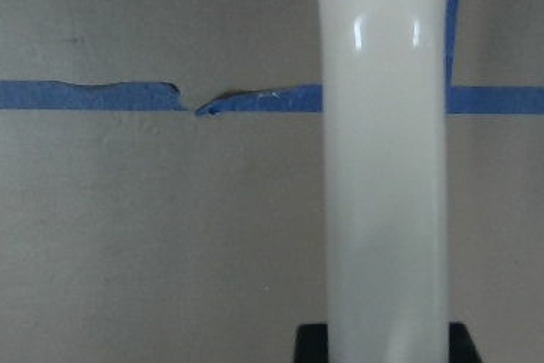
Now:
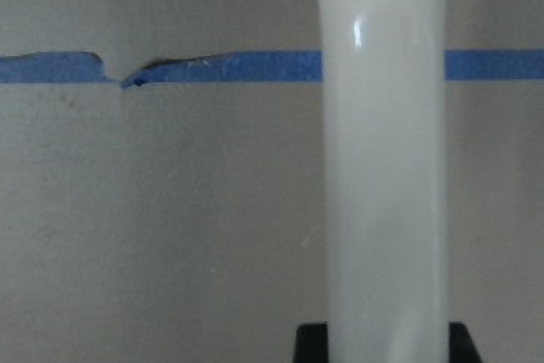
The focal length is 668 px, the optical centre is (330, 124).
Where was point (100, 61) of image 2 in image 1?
[177, 91]
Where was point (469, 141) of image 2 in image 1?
[511, 170]
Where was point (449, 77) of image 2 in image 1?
[495, 111]
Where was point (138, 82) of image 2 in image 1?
[211, 111]
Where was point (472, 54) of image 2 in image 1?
[517, 90]
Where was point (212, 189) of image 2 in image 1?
[271, 211]
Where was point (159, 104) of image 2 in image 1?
[228, 131]
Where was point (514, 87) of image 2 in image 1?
out of view
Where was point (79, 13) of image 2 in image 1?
[162, 47]
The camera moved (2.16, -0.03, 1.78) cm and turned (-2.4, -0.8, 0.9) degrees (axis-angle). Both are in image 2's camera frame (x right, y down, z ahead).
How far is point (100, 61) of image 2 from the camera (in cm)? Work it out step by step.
Same point in image 1: (177, 91)
Lens distortion: small
With the camera's turn undone = (177, 91) rotated by (2.4, 0.8, -0.9) degrees = (186, 65)
Shift in x = 186 − 100 = 86 px
Pixels from centre = 186 − 330 = -144 px
Depth = (focal length × move right − pixels from centre × move ahead) / shift = (668 × 2.16 − (-144) × 1.78) / 86 = (1442.88 − (-256.32)) / 86 = 1699.2 / 86 = 19.8 cm
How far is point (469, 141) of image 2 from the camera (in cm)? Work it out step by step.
Same point in image 1: (511, 170)
Lens distortion: small
With the camera's turn undone = (511, 170) rotated by (2.4, 0.8, -0.9) degrees = (521, 139)
Shift in x = 521 − 469 = 52 px
Pixels from centre = 521 − 330 = 191 px
Depth = (focal length × move right − pixels from centre × move ahead) / shift = (668 × 2.16 − 191 × 1.78) / 52 = (1442.88 − 339.98) / 52 = 1102.9 / 52 = 21.2 cm
